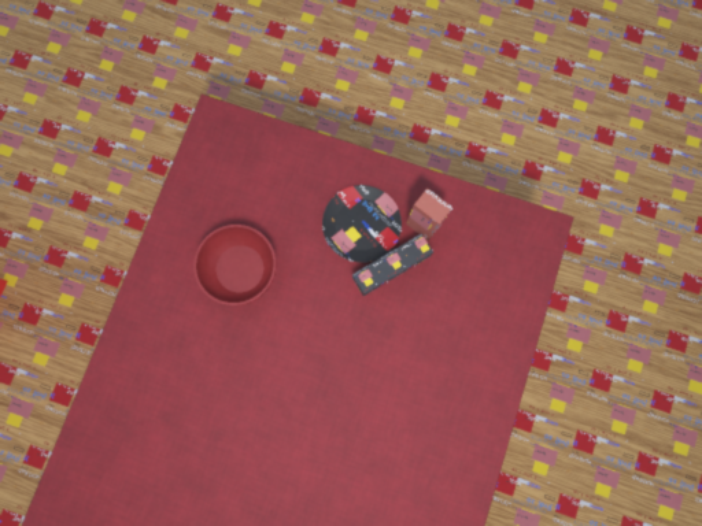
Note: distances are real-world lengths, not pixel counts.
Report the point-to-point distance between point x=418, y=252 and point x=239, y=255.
approximately 37.0 cm
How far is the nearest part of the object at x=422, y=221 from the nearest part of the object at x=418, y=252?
approximately 0.8 cm
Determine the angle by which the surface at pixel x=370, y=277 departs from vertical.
approximately 89°
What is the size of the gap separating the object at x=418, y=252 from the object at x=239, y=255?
approximately 15.2 cm
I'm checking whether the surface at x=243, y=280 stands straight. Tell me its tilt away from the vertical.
approximately 90°
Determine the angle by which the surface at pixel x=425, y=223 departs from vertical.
approximately 0°
